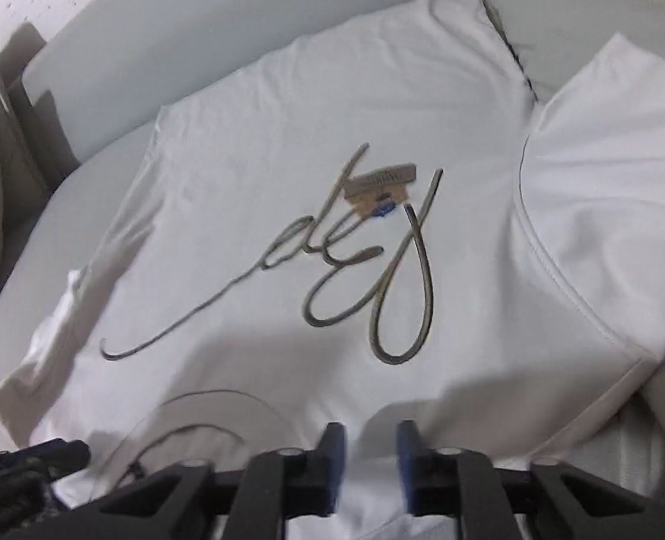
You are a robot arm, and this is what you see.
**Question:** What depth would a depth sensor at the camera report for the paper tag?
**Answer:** about 28.2 cm

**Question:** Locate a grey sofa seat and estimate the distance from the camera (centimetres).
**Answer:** x=68, y=203, 63.5 cm

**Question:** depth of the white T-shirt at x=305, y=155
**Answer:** about 35.1 cm

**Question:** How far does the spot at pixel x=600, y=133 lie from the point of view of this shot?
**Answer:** about 20.5 cm

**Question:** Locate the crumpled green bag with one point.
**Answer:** This photo doesn't show any crumpled green bag.

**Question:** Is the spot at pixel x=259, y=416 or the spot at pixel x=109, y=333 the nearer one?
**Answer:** the spot at pixel x=259, y=416

